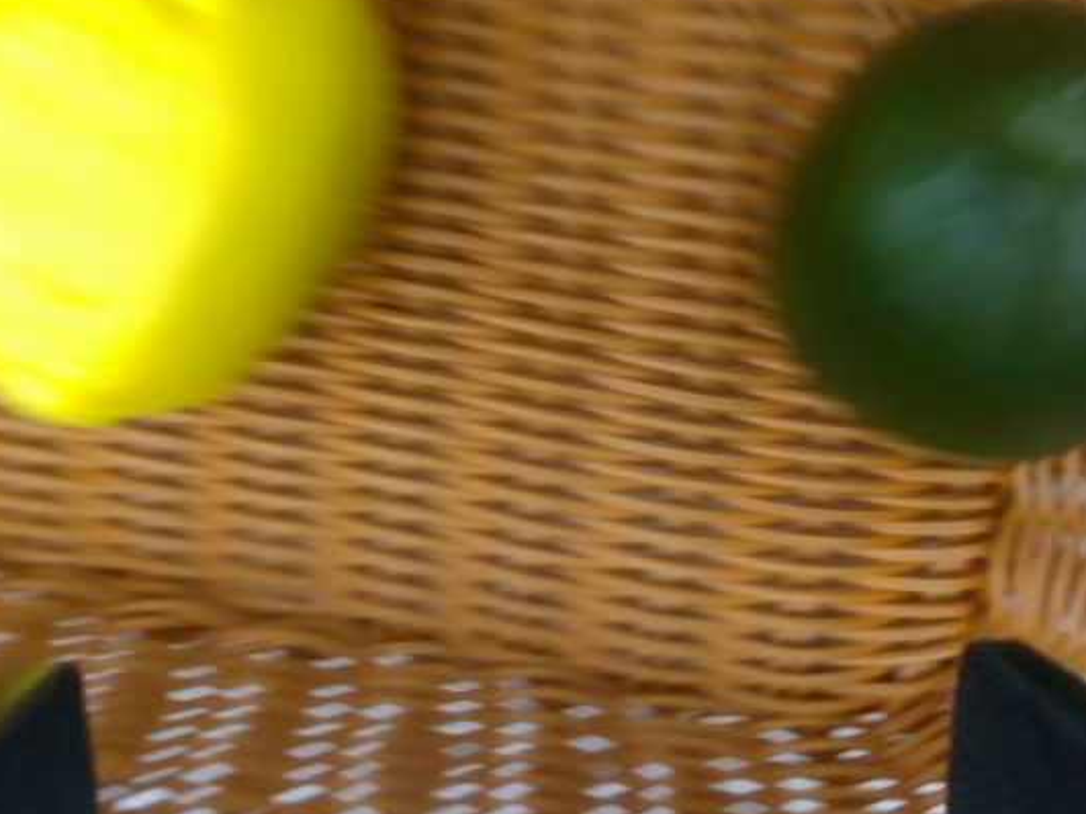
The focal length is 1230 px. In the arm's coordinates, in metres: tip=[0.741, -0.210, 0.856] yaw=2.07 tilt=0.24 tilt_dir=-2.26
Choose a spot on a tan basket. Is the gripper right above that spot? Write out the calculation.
Tan basket: pixel (530, 588)
Where the gripper would land: (552, 470)
Error right in the picture ~ -0.004 m
Error up in the picture ~ -0.024 m
Picture right, in the arm's axes = (cos(yaw), sin(yaw)) = (cos(2.07), sin(2.07)) = (-0.479, 0.878)
Picture up, in the arm's axes = (-sin(yaw), cos(yaw)) = (-0.878, -0.479)
Move = error right * picture right + error up * picture up = -0.004 * (-0.479, 0.878) + (-0.024) * (-0.878, -0.479) = (0.023, 0.008) m
New position = tip + move = (0.741, -0.210) + (0.023, 0.008) = (0.764, -0.202) m
Length of the move = sqrt(0.023**2 + 0.008**2) = 0.024 m
Lined up (within 0.02 m)? 0.024 >= 0.02, so no
